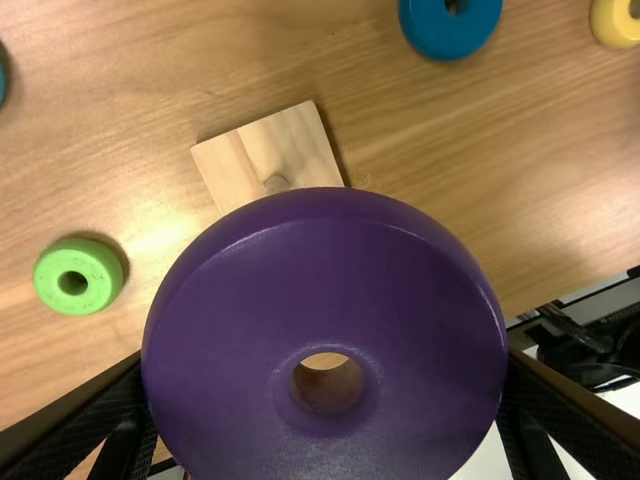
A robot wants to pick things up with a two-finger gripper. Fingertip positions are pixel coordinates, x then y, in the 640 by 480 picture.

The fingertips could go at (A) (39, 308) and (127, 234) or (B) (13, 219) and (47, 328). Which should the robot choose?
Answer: A

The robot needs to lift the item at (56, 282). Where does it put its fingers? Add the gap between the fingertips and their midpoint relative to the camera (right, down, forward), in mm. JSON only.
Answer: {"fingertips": [[37, 234], [127, 306]], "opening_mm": 75, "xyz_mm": [-164, 23, 267]}

